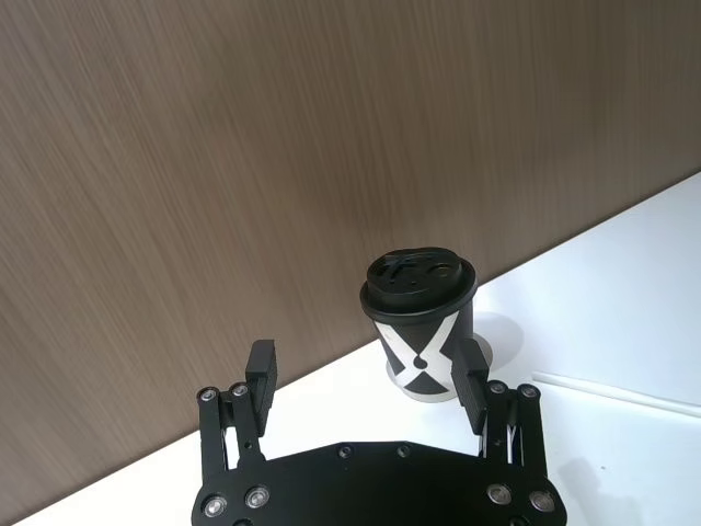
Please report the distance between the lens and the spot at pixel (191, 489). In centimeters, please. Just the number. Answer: 33.7
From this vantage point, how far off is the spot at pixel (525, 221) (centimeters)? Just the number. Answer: 49.6
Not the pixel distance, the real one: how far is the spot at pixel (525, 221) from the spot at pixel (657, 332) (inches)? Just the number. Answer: 7.2
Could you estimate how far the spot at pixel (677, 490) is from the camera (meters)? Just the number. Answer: 0.244
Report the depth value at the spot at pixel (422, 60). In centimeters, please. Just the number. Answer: 38.4
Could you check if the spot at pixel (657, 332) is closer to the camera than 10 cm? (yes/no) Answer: no
